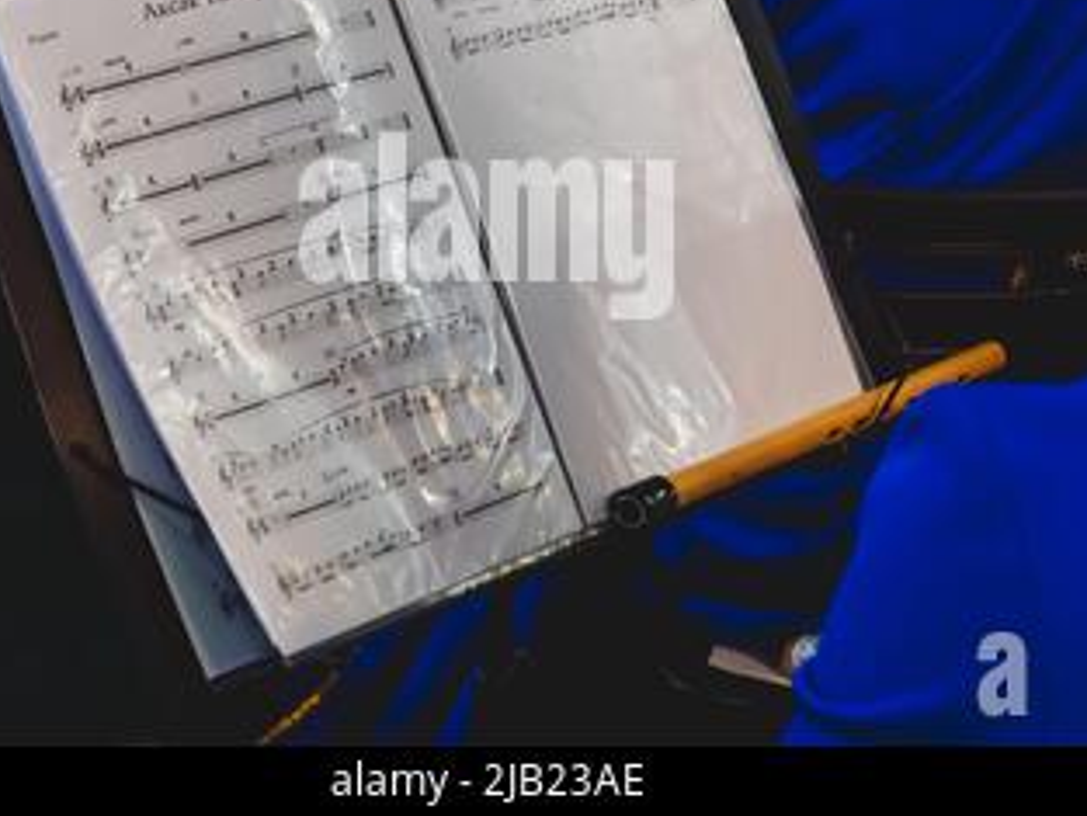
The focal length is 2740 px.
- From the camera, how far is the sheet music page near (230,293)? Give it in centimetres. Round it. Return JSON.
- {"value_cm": 124}
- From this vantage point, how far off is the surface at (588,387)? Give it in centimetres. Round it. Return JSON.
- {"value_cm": 131}
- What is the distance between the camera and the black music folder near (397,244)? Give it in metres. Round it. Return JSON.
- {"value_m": 1.28}
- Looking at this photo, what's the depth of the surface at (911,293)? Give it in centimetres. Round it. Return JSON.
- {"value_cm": 141}
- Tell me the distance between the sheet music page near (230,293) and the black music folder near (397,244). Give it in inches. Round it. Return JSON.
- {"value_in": 3}
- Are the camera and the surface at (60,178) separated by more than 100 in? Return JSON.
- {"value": false}
